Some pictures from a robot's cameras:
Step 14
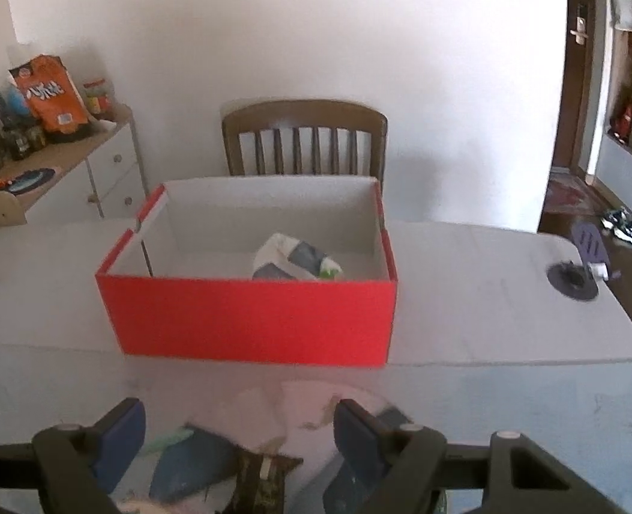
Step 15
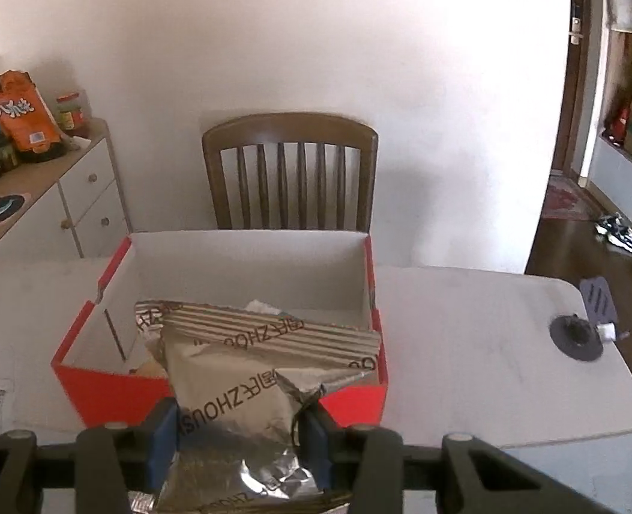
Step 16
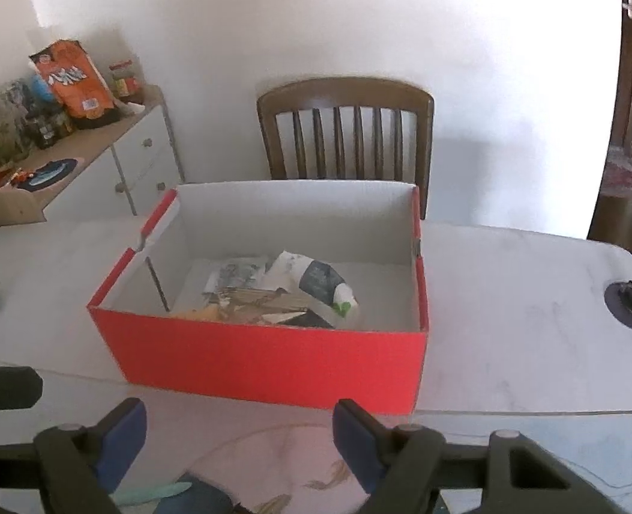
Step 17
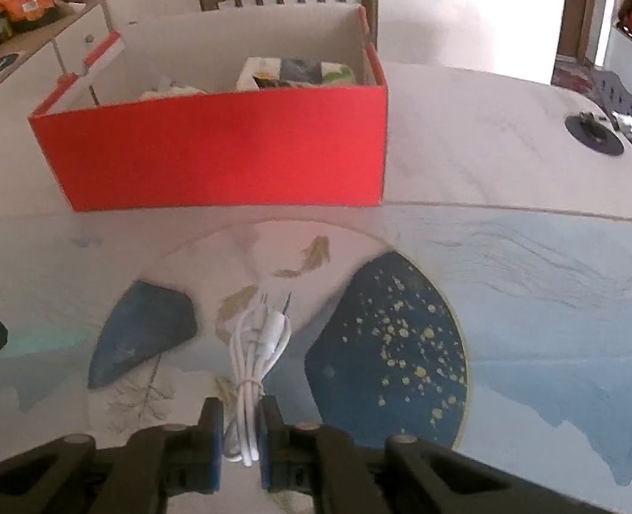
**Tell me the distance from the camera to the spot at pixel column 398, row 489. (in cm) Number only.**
7.7

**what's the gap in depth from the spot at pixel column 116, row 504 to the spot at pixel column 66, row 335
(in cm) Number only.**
22.5

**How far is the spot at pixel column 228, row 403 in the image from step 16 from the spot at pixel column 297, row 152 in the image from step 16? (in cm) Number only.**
93.1

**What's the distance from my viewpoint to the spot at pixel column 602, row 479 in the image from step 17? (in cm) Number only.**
20.6

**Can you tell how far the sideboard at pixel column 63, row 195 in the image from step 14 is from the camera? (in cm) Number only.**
86.6

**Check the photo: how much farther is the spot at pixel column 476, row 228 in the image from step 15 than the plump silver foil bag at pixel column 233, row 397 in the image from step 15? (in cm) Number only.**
120.3

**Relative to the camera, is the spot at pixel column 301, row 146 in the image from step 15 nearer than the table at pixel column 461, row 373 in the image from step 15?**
no

